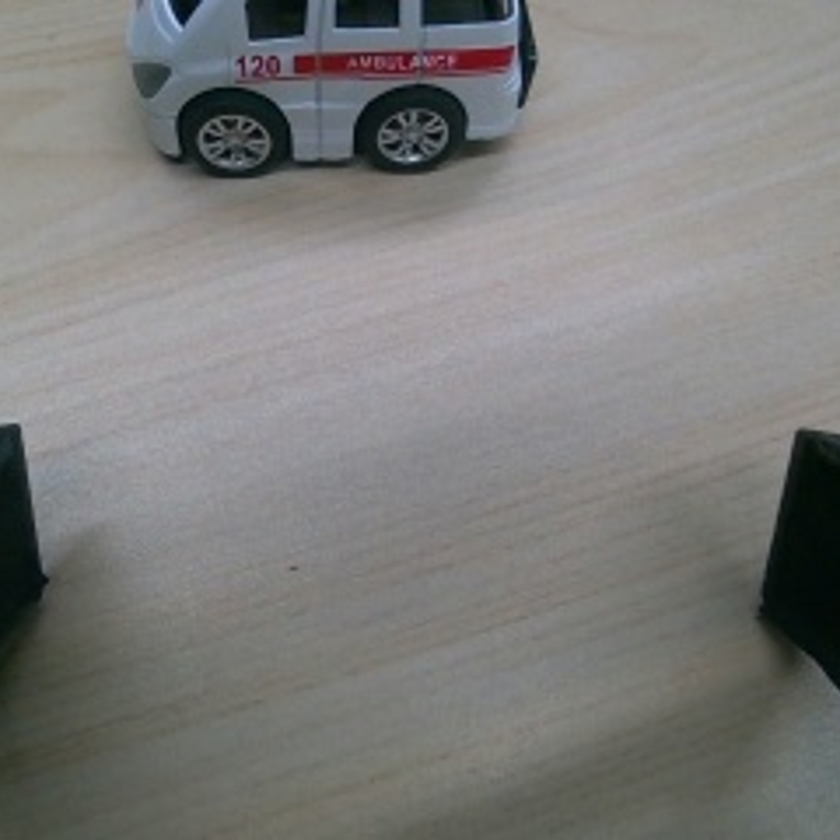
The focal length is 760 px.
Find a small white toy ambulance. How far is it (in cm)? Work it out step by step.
Pixel: (309, 78)
Edge pixels: (138, 89), (526, 89)
Size in pixels = 526 - 138 = 388 px
Real size ≈ 5.9 cm
Distance from the camera = focal length × real size / size in pixels = 760 × 5.9 / 388 = 11.6 cm
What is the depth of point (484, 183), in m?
0.126
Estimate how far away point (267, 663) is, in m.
0.092
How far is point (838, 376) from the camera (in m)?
0.109
